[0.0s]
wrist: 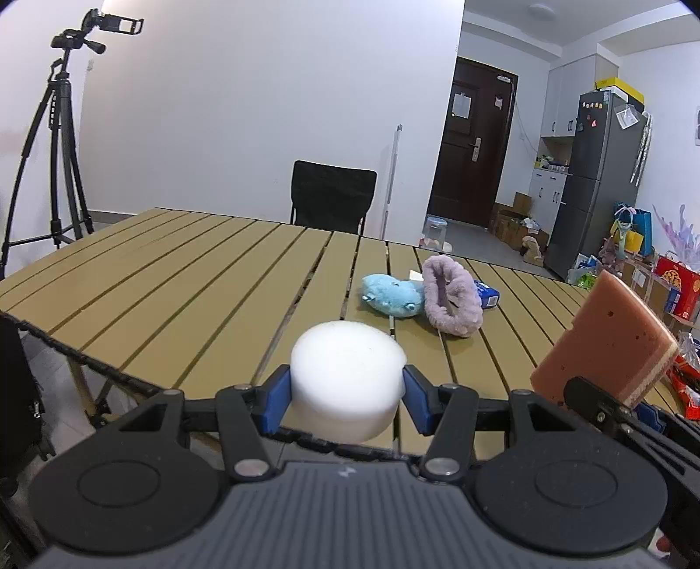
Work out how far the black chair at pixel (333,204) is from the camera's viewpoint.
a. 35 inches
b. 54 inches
b. 54 inches
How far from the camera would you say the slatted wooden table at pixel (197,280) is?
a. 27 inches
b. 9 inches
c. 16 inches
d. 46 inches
c. 16 inches
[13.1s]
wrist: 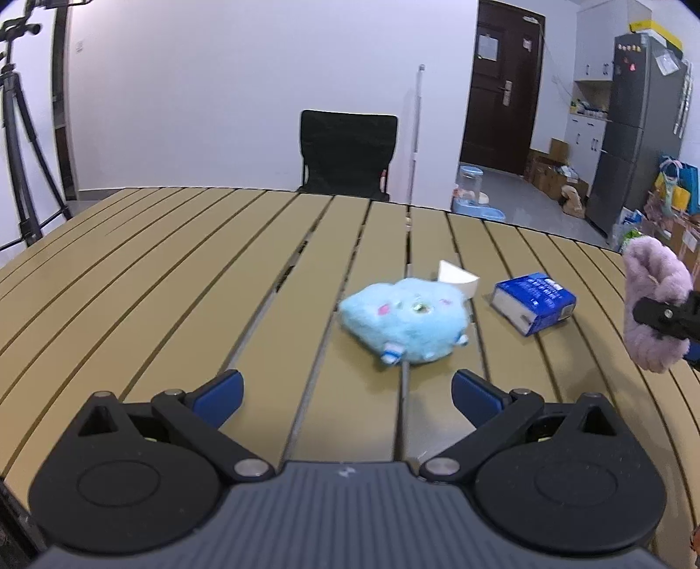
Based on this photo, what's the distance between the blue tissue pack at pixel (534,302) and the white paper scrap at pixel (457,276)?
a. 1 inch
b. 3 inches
b. 3 inches
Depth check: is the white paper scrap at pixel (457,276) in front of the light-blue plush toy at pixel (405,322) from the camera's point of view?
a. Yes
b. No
b. No
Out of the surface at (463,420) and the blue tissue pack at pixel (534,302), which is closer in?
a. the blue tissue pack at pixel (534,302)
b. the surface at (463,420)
b. the surface at (463,420)
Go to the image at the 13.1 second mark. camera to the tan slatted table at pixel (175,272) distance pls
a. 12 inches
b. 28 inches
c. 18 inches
a. 12 inches
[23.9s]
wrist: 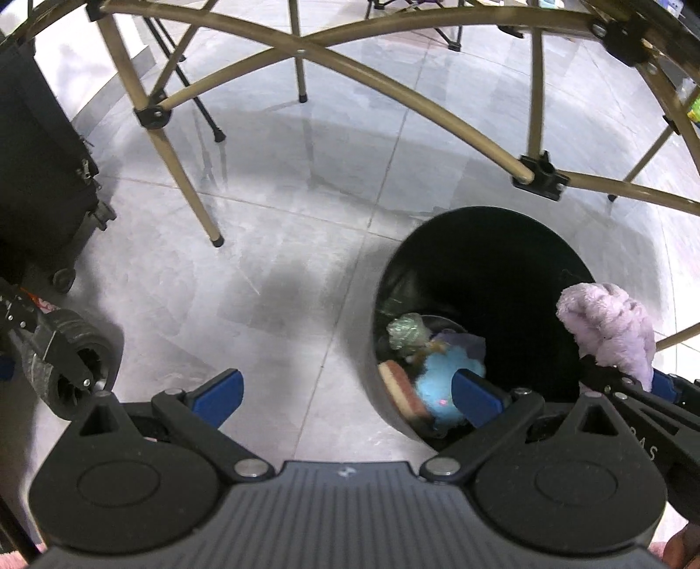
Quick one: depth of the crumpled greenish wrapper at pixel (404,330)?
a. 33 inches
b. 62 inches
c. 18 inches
c. 18 inches
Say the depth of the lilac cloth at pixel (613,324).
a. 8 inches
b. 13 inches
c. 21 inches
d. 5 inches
d. 5 inches
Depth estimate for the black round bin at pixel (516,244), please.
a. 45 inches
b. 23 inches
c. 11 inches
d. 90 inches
c. 11 inches
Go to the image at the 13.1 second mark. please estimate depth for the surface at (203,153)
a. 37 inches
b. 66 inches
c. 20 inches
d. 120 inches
b. 66 inches
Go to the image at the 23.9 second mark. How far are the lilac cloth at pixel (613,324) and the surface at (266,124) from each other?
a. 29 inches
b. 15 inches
a. 29 inches
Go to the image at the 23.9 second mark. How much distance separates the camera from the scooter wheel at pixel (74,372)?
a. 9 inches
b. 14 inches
b. 14 inches
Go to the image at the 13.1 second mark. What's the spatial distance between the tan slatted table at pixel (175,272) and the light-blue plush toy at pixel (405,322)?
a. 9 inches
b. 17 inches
a. 9 inches
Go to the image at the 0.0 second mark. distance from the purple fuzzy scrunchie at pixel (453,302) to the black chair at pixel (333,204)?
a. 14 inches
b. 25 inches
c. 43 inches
c. 43 inches
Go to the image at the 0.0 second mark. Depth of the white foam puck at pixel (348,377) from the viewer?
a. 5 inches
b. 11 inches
a. 5 inches
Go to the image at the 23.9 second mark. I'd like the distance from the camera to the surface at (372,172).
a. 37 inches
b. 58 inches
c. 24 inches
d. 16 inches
c. 24 inches
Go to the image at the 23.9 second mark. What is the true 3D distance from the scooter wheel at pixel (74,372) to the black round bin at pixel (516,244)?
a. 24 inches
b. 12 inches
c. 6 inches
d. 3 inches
a. 24 inches
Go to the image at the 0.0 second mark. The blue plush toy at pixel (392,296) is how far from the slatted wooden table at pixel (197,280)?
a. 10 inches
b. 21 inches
a. 10 inches
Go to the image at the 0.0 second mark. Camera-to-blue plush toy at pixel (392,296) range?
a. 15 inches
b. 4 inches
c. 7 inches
a. 15 inches
